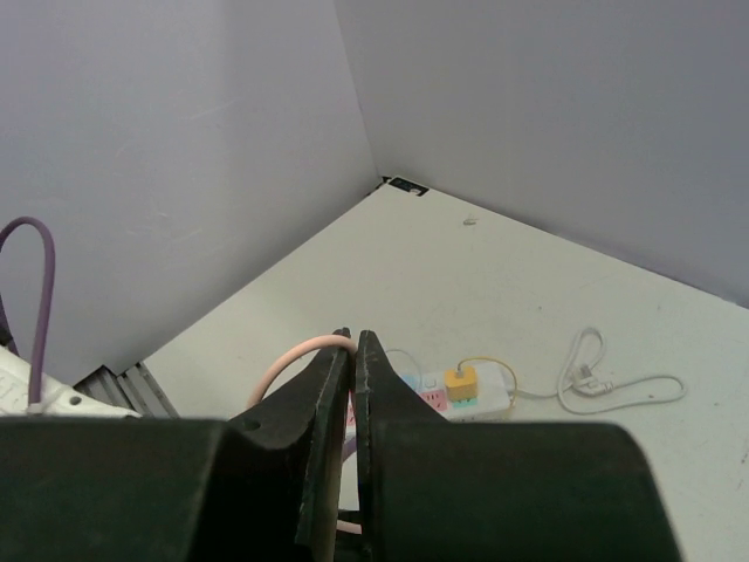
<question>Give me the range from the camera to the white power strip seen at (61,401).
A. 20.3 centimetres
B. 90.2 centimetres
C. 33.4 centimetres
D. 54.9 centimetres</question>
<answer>C.</answer>
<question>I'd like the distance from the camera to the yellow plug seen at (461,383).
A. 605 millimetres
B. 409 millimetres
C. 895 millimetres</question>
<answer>A.</answer>
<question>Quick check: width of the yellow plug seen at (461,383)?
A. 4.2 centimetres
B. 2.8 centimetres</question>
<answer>A.</answer>
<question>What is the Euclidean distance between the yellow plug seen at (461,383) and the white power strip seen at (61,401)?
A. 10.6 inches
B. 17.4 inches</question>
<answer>B.</answer>
